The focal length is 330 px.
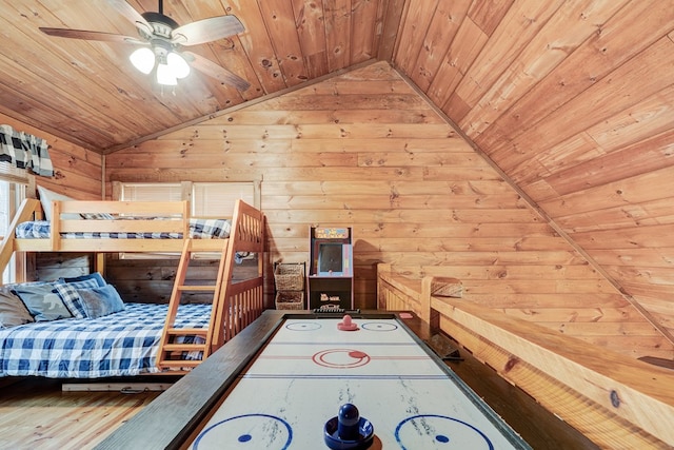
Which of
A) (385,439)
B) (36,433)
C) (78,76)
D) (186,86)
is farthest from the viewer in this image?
(186,86)

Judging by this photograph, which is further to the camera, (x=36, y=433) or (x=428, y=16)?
(x=428, y=16)

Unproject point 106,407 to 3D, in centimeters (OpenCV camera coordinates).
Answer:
(-160, 127, 232)

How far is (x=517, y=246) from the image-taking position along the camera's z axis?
3441mm

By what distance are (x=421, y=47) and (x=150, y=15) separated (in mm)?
2113

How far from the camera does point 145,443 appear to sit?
0.51 meters

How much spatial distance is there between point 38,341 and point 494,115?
12.5 feet

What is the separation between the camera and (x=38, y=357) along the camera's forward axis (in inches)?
89.2

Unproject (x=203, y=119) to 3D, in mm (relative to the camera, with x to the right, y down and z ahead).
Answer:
(-1415, -1119, 3535)

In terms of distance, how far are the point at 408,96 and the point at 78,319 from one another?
12.0ft

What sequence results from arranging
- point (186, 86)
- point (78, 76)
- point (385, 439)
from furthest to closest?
point (186, 86) > point (78, 76) > point (385, 439)

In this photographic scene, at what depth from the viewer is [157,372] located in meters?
2.29

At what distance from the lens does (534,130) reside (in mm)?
2586

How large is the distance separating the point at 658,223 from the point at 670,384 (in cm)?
277

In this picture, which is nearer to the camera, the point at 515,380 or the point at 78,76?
the point at 515,380

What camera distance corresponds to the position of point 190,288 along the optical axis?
2.34 metres

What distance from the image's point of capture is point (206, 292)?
137 inches

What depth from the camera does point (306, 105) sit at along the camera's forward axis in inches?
140

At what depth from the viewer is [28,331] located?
232 centimetres

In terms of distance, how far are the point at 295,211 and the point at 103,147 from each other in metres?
2.14

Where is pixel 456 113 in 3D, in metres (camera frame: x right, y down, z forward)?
(1.18, -1.10, 3.28)

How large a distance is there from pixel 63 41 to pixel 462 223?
11.6 ft
